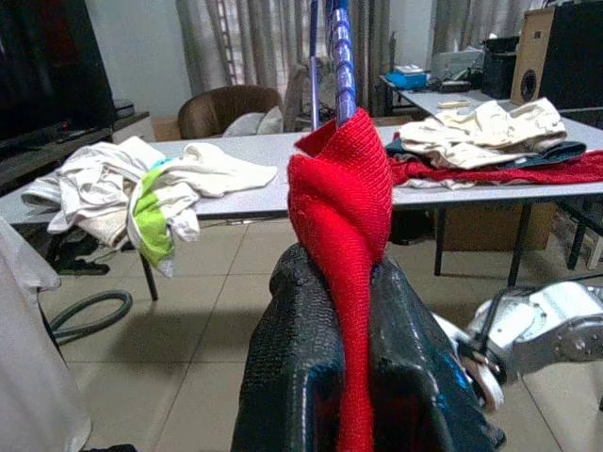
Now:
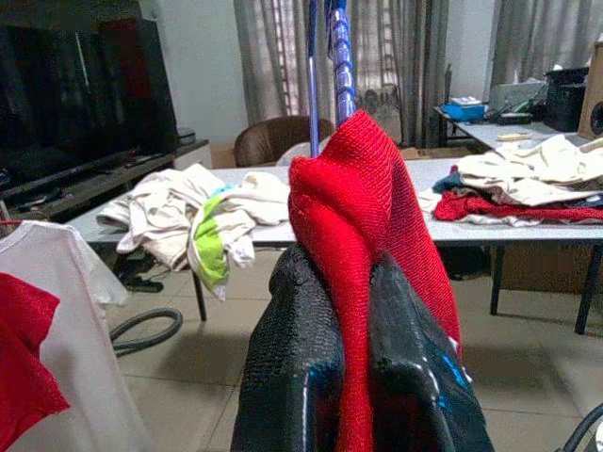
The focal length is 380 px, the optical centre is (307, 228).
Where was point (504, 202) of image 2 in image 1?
[442, 166]
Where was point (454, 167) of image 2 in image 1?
[396, 133]
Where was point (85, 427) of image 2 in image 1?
[29, 418]
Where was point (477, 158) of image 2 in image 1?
[417, 124]
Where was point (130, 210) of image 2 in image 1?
[60, 187]
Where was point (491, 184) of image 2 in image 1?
[430, 149]
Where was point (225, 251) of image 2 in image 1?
[168, 226]
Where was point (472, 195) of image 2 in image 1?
[413, 160]
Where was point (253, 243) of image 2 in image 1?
[198, 216]
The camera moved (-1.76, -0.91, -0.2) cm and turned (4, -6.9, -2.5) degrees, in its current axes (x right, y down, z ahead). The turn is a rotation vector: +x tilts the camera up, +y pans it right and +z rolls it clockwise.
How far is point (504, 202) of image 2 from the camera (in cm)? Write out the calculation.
In image 1: (442, 166)
Lens distortion: small
Corrected for the turn = (442, 166) rotated by (-4, 6.9, 2.5) degrees = (497, 198)
Disparity in x = 497 − 504 = -7 px, too small to triangulate
Estimated depth ≈ 83.2 cm
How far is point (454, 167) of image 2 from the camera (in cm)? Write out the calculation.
In image 1: (396, 133)
Lens distortion: small
Corrected for the turn = (396, 133) rotated by (-4, 6.9, 2.5) degrees = (448, 163)
Disparity in x = 448 − 454 = -6 px, too small to triangulate
Estimated depth ≈ 109.3 cm
